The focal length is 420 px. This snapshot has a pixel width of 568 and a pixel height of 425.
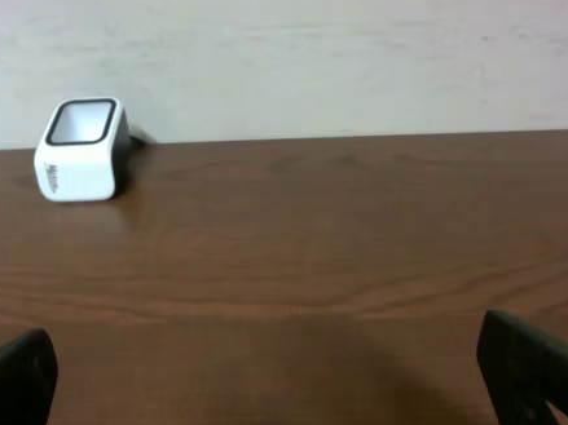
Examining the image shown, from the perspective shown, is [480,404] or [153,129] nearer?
[480,404]

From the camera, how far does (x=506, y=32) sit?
516 millimetres

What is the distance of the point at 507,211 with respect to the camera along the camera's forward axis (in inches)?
16.57

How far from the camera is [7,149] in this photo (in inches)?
22.90

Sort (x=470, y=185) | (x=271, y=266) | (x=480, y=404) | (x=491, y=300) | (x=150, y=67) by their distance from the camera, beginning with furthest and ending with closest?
(x=150, y=67) → (x=470, y=185) → (x=271, y=266) → (x=491, y=300) → (x=480, y=404)

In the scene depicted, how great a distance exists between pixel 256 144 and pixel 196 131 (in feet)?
0.283

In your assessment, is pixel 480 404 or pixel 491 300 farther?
pixel 491 300

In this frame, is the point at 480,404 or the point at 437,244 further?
the point at 437,244

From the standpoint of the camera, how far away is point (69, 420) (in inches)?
9.65

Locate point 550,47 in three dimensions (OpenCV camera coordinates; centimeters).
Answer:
(32.4, -20.2, 52.6)

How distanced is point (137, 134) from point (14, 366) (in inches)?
21.18

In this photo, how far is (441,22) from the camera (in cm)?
50.7

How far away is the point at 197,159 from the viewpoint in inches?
21.33

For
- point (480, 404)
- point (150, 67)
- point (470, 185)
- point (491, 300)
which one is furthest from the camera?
point (150, 67)

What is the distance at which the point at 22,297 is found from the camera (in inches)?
13.21

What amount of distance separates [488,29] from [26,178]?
59.9 centimetres

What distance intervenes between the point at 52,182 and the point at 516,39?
568 millimetres

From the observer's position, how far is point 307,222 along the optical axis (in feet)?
1.357

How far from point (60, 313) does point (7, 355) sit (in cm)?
27.8

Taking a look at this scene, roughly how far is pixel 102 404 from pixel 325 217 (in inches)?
9.95

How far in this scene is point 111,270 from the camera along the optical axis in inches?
14.23

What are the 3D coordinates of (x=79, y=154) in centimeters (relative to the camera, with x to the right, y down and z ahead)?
(-21.7, -6.2, 43.0)

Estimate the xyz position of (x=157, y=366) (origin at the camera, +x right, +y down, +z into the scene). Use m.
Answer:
(-0.085, 0.103, 0.277)
